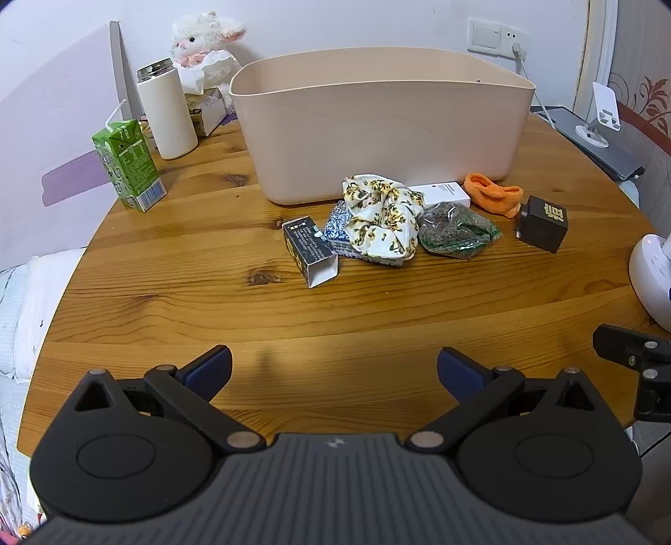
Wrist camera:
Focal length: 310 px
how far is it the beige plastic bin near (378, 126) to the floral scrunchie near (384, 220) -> approximately 8.0 cm
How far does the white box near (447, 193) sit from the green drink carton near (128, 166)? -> approximately 33.5 cm
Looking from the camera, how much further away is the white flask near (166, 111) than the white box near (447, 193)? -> approximately 8.2 cm
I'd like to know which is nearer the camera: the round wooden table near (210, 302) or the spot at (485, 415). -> the spot at (485, 415)
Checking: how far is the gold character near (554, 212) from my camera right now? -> approximately 22.3 cm
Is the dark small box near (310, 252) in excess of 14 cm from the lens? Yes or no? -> yes
